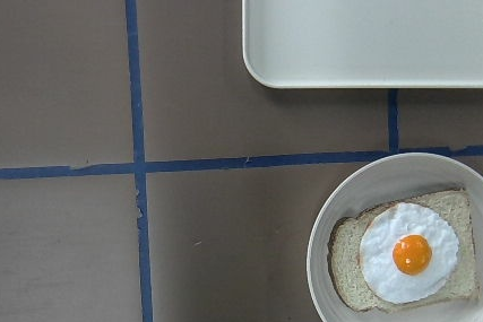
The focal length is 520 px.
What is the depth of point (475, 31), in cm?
48.9
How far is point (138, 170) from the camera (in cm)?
48.8
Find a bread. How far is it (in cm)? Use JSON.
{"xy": [453, 206], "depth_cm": 48.4}
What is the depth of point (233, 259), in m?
0.499
